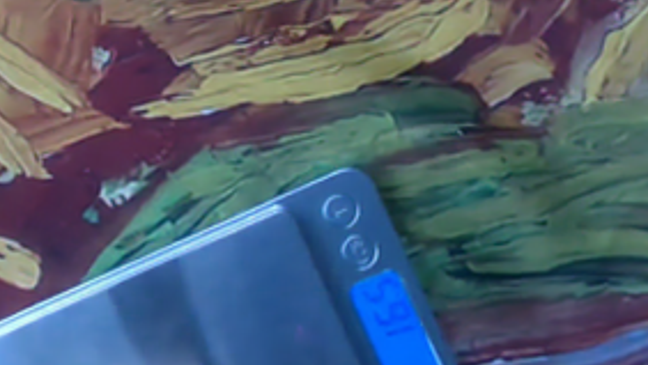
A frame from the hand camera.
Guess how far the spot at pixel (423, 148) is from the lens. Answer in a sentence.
It's 0.305 m away.

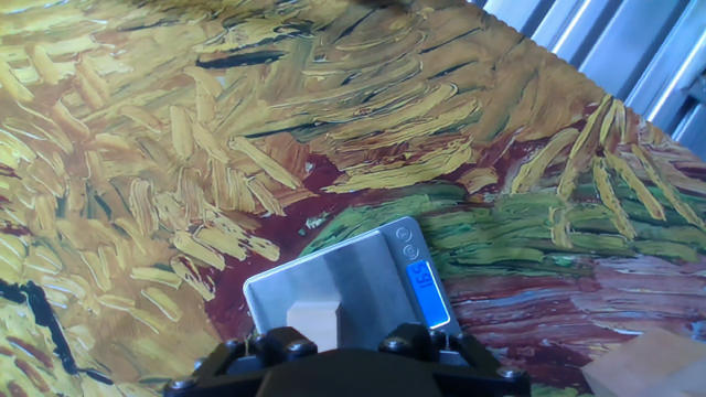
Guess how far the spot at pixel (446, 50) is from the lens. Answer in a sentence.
It's 0.349 m away.

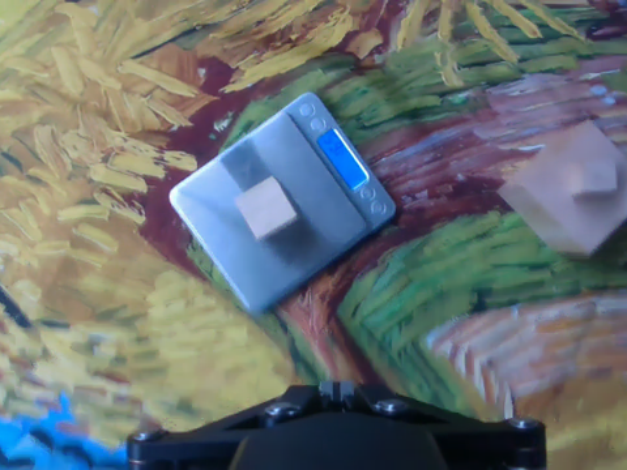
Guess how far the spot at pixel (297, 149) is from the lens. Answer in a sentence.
It's 0.408 m away.

